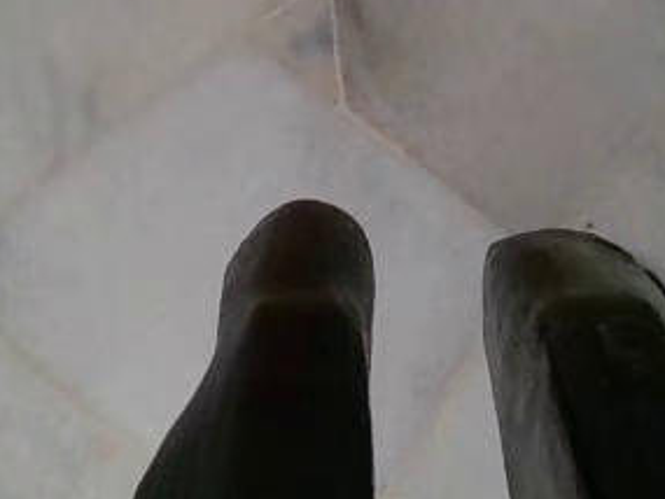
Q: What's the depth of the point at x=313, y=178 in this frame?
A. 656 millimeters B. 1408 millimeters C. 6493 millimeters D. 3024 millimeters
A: A
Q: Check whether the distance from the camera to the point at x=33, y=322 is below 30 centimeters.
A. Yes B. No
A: B
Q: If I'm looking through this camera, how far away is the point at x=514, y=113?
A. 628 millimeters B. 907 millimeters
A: A
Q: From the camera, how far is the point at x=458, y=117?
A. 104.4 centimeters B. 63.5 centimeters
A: B
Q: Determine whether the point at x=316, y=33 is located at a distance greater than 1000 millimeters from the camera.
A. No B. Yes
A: A
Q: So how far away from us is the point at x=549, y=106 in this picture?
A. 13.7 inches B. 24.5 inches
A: B
